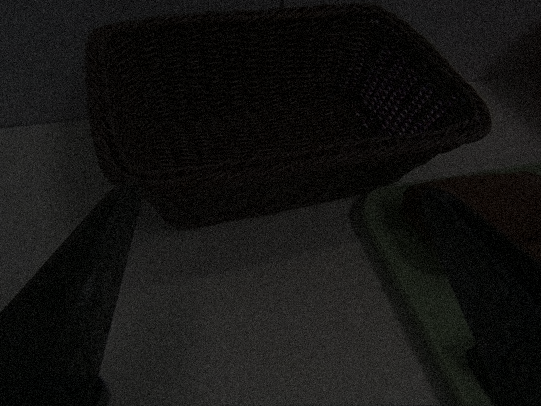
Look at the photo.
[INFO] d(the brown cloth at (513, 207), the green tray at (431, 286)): 0.085 m.
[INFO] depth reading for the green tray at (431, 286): 0.308 m.
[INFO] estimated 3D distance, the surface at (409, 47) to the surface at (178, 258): 0.286 m.
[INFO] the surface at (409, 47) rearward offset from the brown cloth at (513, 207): 0.067 m.
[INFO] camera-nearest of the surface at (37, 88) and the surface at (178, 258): The surface at (178, 258).
